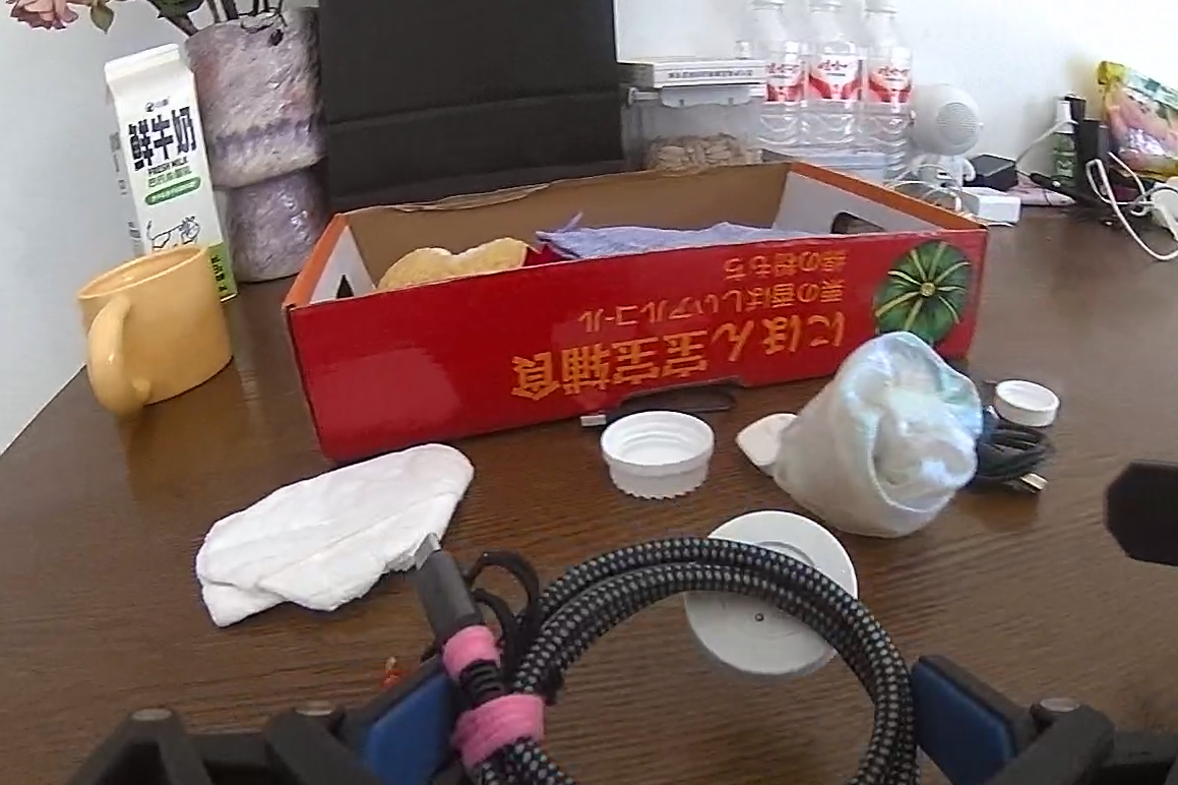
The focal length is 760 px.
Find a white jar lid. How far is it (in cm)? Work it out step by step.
Position in the image: (658, 451)
Endpoints: (602, 455), (711, 455)
Size in pixels = 711 - 602 = 109 px
Physical size ≈ 4.0 cm
Depth = focal length · physical size / size in pixels = 760 · 4.0 / 109 = 27.9 cm
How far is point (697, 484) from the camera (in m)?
0.283
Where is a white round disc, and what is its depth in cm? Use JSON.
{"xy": [755, 638], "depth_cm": 15.8}
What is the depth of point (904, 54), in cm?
68.2
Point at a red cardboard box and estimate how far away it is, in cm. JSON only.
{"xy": [635, 329], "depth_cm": 31.4}
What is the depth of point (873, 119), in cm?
70.8
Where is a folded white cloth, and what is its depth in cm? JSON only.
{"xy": [330, 533], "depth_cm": 24.0}
